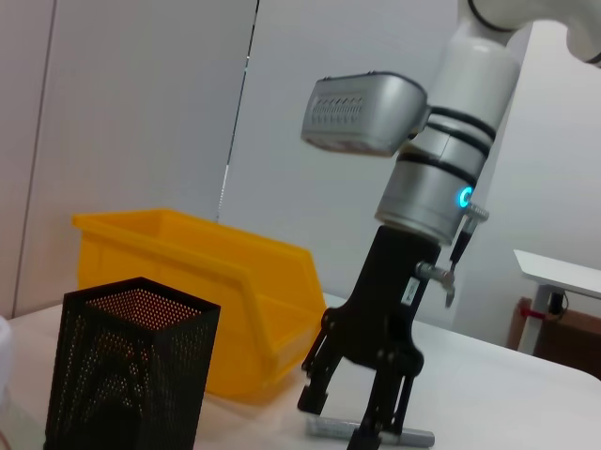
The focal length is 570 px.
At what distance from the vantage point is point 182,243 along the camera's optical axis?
61.2 centimetres

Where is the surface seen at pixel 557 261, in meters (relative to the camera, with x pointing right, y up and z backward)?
(1.044, -0.134, -2.294)

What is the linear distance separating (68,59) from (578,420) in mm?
618

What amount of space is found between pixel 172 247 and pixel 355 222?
0.42 meters

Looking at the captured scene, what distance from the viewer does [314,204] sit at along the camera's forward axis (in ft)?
2.83

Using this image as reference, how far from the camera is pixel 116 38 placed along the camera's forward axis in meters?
0.59

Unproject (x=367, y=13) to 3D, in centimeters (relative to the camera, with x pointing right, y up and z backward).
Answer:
(10.1, 29.6, -79.6)

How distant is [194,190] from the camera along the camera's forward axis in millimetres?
824

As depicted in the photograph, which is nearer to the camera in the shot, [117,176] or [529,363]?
[117,176]

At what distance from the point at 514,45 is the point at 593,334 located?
167.0 cm

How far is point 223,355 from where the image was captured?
0.47 meters

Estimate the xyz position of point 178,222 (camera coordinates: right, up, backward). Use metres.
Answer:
(-0.124, 0.005, -0.614)

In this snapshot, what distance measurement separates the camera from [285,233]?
88.4 centimetres

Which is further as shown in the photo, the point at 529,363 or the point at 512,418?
the point at 529,363

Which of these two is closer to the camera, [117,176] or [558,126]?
[117,176]

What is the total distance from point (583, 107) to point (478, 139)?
7.224 ft

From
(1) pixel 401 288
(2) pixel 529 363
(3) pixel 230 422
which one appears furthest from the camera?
(2) pixel 529 363

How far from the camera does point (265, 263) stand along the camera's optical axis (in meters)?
0.58

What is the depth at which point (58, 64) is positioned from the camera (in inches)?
20.91

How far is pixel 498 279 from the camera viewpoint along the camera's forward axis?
2490mm

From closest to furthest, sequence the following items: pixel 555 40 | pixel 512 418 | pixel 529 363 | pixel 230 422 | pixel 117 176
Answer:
pixel 230 422 → pixel 512 418 → pixel 117 176 → pixel 529 363 → pixel 555 40

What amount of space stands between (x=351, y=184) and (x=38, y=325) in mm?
465

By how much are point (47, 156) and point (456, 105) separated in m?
0.38
